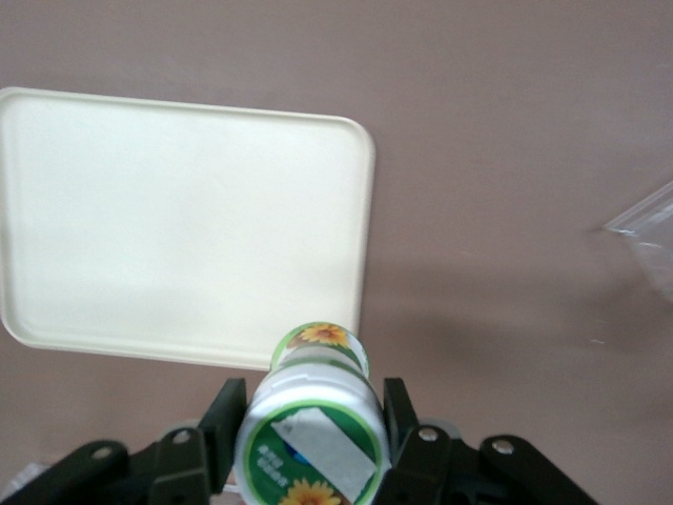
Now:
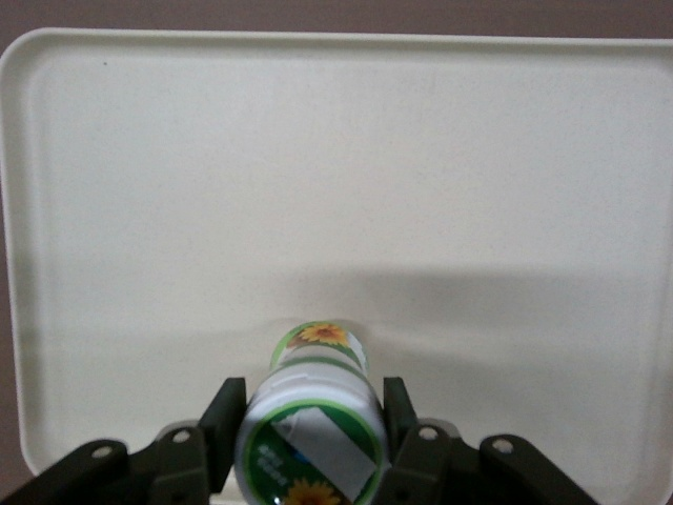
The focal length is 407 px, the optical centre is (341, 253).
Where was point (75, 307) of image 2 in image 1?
[32, 242]
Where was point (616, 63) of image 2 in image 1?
[324, 124]
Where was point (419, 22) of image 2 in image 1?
[219, 95]
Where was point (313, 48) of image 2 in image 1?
[162, 106]
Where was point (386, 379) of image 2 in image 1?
on the gripper
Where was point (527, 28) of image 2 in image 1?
[277, 102]
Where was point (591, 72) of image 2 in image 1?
[311, 127]
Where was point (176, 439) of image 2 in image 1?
on the gripper
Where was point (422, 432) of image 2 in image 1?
on the gripper
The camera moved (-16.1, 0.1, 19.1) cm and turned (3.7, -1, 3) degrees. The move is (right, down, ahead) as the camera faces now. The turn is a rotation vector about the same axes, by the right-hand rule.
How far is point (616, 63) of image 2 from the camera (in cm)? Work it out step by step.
In image 1: (324, 124)
Lens distortion: small
Without the rotation = (324, 124) rotated by (-3.7, 1, -3) degrees = (325, 153)
Shift in x = 325 − 616 = -291 px
Pixels from centre = 325 − 341 = -16 px
Depth = (focal length × move right − pixels from centre × move ahead) ÷ shift = (407 × (-16.1) − (-16) × 19.1) ÷ (-291) = (-6552.7 − (-305.6)) ÷ (-291) = -6247.1 ÷ (-291) = 21.5 cm
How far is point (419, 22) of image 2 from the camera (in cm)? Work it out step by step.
In image 1: (219, 95)
Lens distortion: small
Without the rotation = (219, 95) rotated by (-3.7, 1, -3) degrees = (222, 131)
Shift in x = 222 − 419 = -197 px
Pixels from centre = 222 − 341 = -119 px
Depth = (focal length × move right − pixels from centre × move ahead) ÷ shift = (407 × (-16.1) − (-119) × 19.1) ÷ (-197) = (-6552.7 − (-2272.9)) ÷ (-197) = -4279.8 ÷ (-197) = 21.7 cm
